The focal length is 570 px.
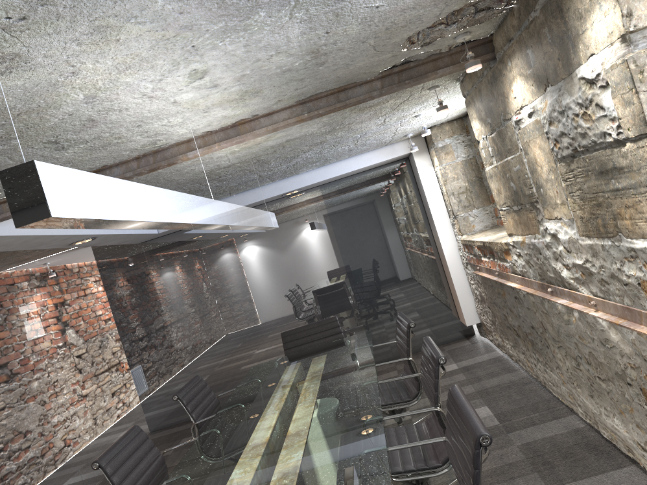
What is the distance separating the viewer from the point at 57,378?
16.2ft

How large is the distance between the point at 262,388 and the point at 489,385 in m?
1.91

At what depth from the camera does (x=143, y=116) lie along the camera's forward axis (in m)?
2.39

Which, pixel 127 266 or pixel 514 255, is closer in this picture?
pixel 514 255

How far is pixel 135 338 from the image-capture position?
6323 millimetres

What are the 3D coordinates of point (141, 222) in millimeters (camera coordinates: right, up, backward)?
(-493, 53, -1556)

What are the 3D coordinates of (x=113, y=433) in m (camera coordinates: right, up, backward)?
(-2.03, -1.85, -5.58)

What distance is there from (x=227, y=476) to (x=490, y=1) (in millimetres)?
2136

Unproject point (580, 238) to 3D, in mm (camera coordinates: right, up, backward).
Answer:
(1122, 16, -2506)

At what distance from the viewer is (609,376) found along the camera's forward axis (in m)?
2.68

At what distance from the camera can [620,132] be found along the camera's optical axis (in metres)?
1.87

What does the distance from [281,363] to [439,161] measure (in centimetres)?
252

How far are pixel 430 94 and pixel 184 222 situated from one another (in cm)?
242

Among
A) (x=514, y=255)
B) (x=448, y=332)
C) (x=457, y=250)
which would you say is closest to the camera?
(x=514, y=255)

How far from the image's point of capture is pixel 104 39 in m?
1.60

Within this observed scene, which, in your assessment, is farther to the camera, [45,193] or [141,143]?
[141,143]

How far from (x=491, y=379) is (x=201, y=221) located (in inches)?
125

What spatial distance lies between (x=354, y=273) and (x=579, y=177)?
3.93m

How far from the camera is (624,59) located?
1.69m

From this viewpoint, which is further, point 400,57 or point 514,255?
point 514,255

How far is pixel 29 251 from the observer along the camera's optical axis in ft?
16.8

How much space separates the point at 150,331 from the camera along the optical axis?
6312 millimetres

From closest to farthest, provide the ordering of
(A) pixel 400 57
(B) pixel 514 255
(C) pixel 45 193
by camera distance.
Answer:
(C) pixel 45 193 < (A) pixel 400 57 < (B) pixel 514 255
